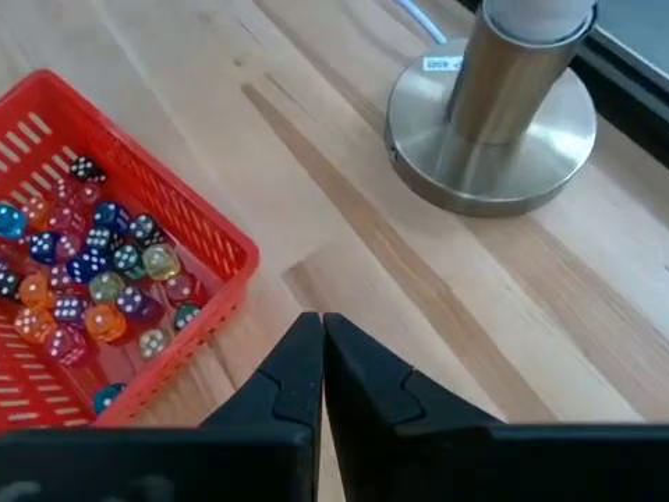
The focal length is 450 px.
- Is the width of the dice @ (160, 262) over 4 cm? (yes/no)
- no
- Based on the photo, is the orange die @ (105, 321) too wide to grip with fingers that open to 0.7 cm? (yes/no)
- yes
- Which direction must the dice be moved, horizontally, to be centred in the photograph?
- right
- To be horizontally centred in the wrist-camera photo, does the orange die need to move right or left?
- right
